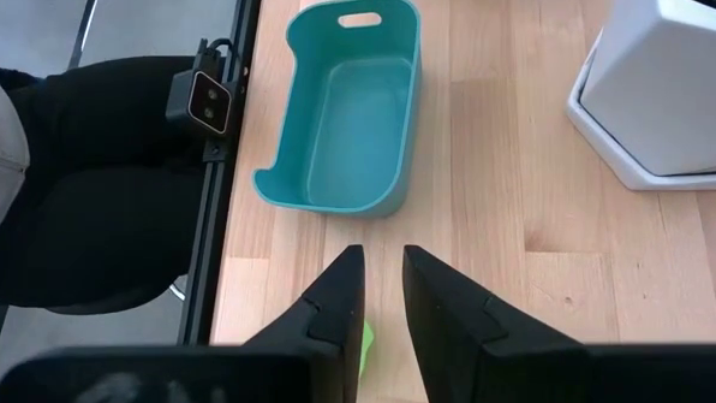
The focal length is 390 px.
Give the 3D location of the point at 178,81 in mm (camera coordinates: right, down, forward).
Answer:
(-150, -100, 320)

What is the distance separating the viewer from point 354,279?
0.08 meters

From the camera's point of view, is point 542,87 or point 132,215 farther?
point 132,215

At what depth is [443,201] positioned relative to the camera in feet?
0.91

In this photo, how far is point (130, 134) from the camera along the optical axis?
0.48 meters

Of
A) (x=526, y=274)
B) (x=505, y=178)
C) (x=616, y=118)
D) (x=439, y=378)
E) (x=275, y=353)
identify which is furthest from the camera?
(x=505, y=178)

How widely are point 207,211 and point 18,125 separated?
294 millimetres

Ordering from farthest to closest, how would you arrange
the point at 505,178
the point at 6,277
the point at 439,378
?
the point at 6,277
the point at 505,178
the point at 439,378

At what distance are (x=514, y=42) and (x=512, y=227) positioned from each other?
0.14m

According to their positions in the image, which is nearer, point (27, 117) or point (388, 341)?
point (388, 341)

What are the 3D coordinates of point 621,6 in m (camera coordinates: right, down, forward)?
(0.113, -0.083, 0.164)

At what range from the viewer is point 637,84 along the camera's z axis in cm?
17.2

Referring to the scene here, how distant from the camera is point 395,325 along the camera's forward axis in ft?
0.87

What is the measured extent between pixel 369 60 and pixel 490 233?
172 millimetres

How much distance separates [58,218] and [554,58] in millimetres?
530

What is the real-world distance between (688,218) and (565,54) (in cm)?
13.3

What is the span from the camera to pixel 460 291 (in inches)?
3.06

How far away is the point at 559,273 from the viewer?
0.24m

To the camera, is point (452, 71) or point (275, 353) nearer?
point (275, 353)

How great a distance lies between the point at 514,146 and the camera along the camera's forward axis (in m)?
0.27

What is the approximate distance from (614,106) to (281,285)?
0.805 ft

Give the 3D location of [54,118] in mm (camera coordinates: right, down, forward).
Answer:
(-373, -102, 467)

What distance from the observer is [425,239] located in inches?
10.76
